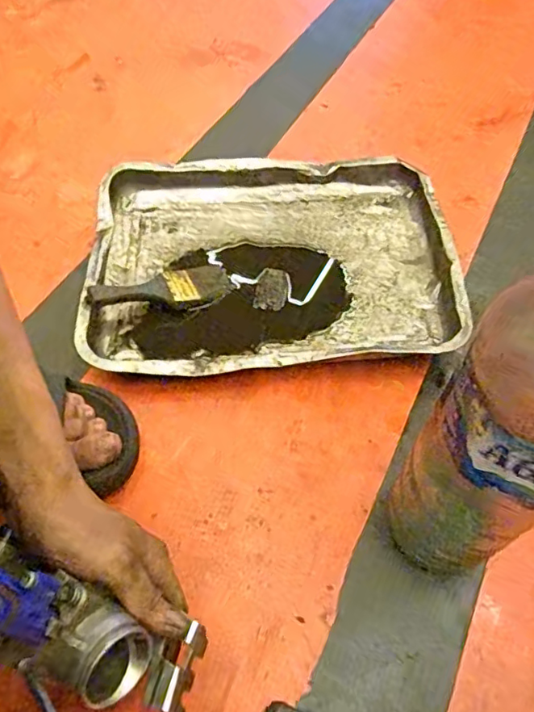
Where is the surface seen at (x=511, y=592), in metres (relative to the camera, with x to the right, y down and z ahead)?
(0.190, 0.184, 0.427)

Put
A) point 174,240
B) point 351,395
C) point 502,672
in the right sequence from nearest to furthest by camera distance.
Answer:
point 502,672
point 351,395
point 174,240

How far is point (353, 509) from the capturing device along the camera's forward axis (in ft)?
1.531

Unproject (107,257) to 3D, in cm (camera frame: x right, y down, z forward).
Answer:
(-17.4, -10.8, 60.1)

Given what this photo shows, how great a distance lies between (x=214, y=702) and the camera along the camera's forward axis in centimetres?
38.5

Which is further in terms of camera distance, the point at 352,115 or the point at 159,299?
the point at 352,115

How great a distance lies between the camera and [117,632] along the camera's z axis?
29.7cm

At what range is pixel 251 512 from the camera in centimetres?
46.9

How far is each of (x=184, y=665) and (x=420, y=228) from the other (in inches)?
19.74

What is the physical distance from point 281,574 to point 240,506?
0.215ft

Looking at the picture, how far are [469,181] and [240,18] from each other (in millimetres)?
595

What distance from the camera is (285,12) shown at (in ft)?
3.394

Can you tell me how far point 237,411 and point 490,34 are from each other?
2.753 feet

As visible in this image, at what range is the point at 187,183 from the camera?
68.6 cm

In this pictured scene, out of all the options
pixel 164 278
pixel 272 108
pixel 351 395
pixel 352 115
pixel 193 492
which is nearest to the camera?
pixel 193 492

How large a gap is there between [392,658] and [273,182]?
51.7 centimetres

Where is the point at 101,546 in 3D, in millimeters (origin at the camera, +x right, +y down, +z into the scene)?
(-95, 109, 315)

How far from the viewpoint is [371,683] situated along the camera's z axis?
401mm

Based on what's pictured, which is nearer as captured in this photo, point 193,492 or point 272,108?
point 193,492

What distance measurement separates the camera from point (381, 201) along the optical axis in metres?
0.668

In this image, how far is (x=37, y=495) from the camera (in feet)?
1.049

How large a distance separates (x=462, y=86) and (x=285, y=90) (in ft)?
1.066

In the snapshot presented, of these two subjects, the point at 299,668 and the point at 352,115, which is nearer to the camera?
the point at 299,668
